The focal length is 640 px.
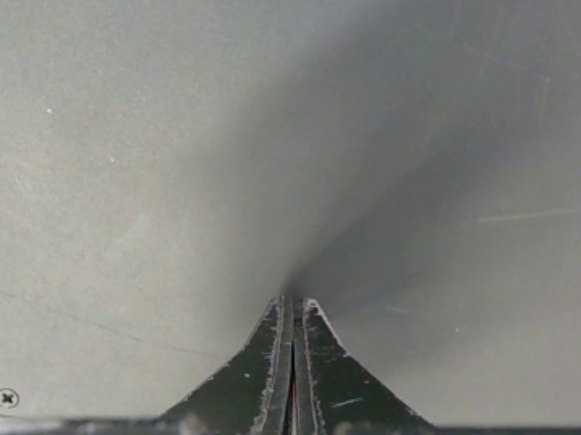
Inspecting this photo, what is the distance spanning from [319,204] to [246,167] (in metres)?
0.018

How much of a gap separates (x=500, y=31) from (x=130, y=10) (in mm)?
76

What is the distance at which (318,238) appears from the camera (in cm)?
14.6

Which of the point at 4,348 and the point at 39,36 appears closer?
the point at 39,36

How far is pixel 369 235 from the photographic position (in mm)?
145

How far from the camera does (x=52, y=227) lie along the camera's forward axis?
0.480 feet

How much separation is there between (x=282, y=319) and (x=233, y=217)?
1.14 inches

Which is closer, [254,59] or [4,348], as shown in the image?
[254,59]

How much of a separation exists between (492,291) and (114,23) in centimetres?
10.4

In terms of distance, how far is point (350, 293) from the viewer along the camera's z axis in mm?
150

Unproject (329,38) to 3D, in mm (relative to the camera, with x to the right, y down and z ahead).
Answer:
(8, -37, 131)

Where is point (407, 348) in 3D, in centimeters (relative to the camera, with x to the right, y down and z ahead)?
(2.9, 3.2, 15.5)

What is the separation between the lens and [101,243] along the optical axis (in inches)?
5.80

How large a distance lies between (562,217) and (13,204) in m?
0.125

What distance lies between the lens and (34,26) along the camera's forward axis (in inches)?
5.21

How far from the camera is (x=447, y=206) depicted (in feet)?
0.468

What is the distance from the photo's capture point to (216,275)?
0.149 metres

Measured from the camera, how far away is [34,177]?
0.143 m

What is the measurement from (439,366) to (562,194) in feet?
0.167

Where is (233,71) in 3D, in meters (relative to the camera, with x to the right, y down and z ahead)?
(-0.012, -0.030, 0.134)
